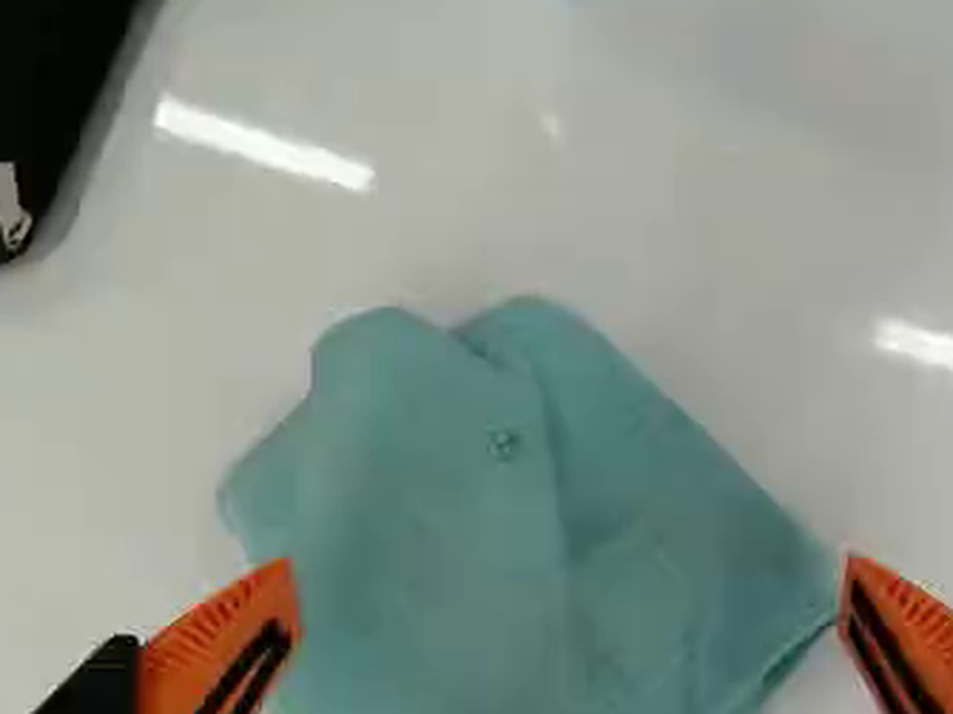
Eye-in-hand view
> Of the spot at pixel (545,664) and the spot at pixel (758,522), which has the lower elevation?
the spot at pixel (758,522)
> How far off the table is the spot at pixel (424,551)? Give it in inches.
1.9 in
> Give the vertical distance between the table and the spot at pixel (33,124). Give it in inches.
1.3 in
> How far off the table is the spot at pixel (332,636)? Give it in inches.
1.7 in
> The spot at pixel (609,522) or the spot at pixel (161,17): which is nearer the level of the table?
the spot at pixel (161,17)
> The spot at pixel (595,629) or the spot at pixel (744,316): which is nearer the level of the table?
the spot at pixel (744,316)
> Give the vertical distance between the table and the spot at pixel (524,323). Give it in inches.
0.7 in
